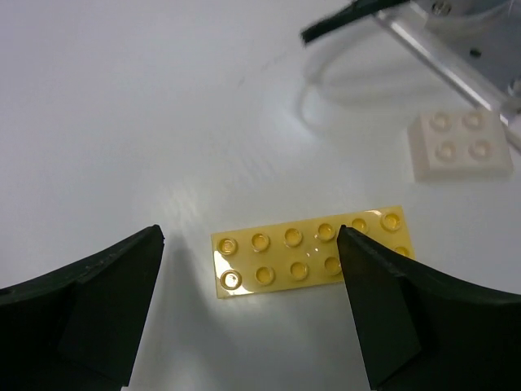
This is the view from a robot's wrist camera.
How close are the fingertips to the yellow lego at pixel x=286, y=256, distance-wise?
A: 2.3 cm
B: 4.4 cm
A
